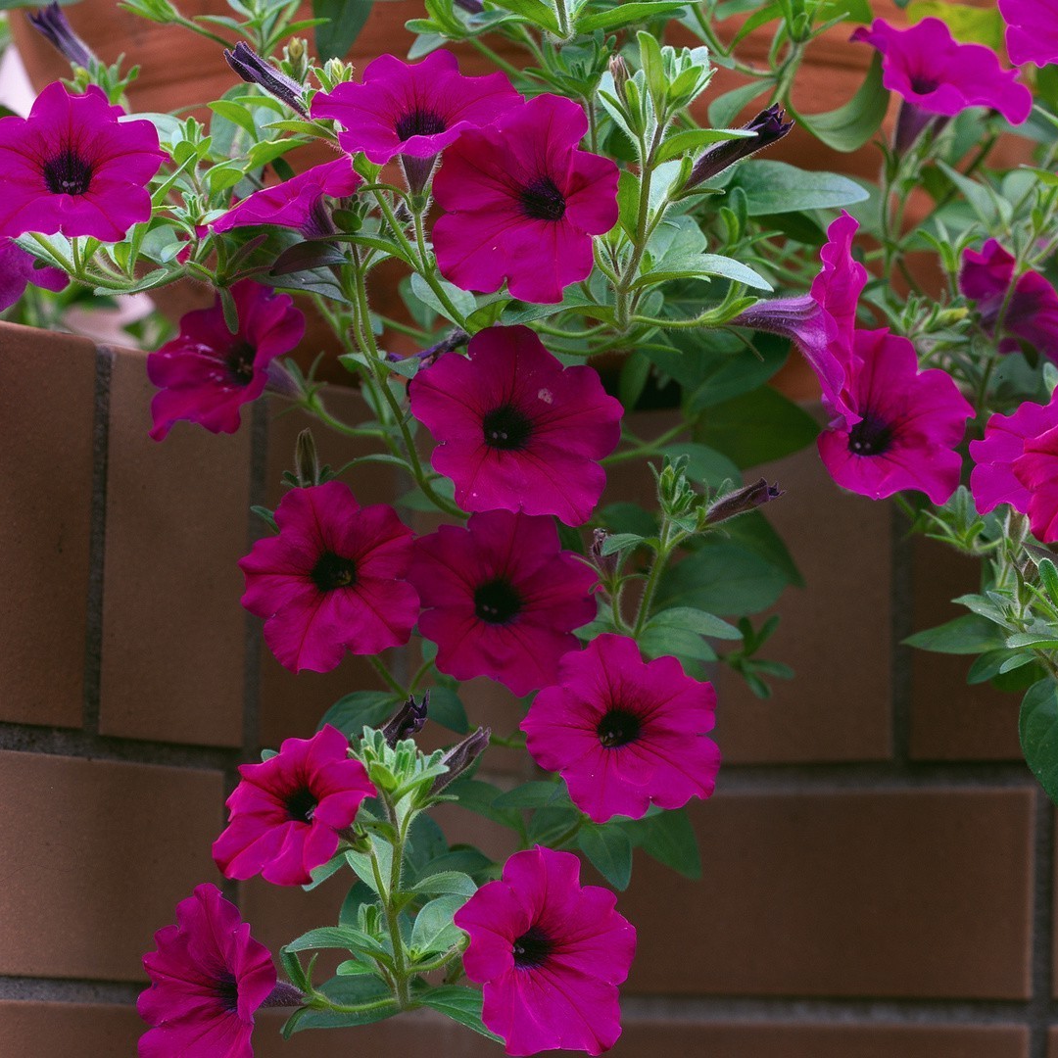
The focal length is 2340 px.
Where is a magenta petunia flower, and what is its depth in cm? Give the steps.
Location: (516, 426)
Opposite edges: (426, 365), (605, 484)
Size in pixels = sqrt((605 - 426)**2 + (484 - 365)**2) = 215 px
Actual size ~ 7.0 cm
Depth = focal length * actual size / size in pixels = 2340 * 7.0 / 215 = 76.2 cm
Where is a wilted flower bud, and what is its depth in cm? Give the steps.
Location: (741, 145)
Opposite edges: (686, 183), (784, 116)
Size in pixels = sqrt((784 - 686)**2 + (183 - 116)**2) = 119 px
Actual size ~ 3.7 cm
Depth = focal length * actual size / size in pixels = 2340 * 3.7 / 119 = 72.8 cm
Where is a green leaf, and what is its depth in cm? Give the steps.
Location: (790, 189)
Opposite edges: (729, 185), (865, 196)
Size in pixels = sqrt((865 - 729)**2 + (196 - 185)**2) = 136 px
Actual size ~ 4.9 cm
Depth = focal length * actual size / size in pixels = 2340 * 4.9 / 136 = 84.3 cm
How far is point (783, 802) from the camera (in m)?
0.951
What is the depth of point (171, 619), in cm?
88.4
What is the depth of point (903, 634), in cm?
94.2
